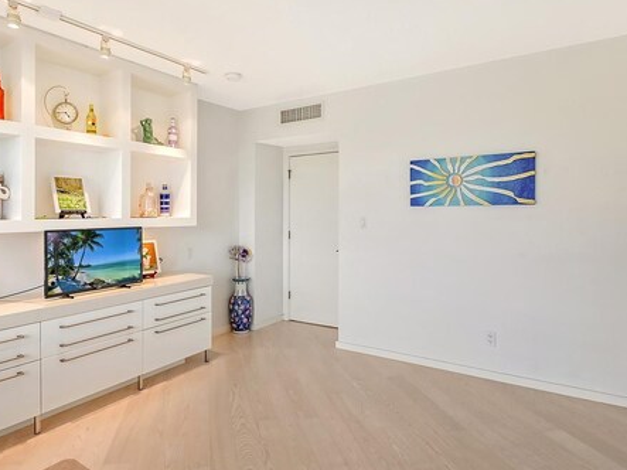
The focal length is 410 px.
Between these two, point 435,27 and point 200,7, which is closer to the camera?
point 200,7

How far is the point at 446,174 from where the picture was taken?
3.65 metres

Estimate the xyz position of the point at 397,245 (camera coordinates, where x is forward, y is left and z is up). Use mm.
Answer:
(3908, -766, -91)

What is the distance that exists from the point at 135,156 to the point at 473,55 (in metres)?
2.98

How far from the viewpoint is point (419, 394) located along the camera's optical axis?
3228 mm

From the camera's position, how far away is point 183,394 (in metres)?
3.07

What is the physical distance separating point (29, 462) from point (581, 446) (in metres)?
3.14

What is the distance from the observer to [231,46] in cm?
290

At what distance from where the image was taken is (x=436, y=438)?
8.58 ft

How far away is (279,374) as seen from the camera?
352 centimetres

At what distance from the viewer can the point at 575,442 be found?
2.63 meters

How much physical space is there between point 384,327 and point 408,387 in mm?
728

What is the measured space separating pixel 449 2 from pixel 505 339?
2553mm

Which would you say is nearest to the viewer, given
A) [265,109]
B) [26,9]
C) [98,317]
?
[26,9]

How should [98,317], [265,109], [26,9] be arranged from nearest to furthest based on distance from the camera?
[26,9], [98,317], [265,109]

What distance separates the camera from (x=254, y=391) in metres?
3.17

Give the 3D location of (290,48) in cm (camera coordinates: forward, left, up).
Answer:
(299, 18, 140)

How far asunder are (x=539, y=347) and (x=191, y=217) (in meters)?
3.12

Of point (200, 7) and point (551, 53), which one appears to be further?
point (551, 53)

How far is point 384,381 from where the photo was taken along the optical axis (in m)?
3.44

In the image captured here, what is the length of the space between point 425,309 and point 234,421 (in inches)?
76.9

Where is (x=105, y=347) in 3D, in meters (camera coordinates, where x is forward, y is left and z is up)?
(2.80, 1.49, -0.80)

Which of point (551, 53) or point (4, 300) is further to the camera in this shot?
point (551, 53)
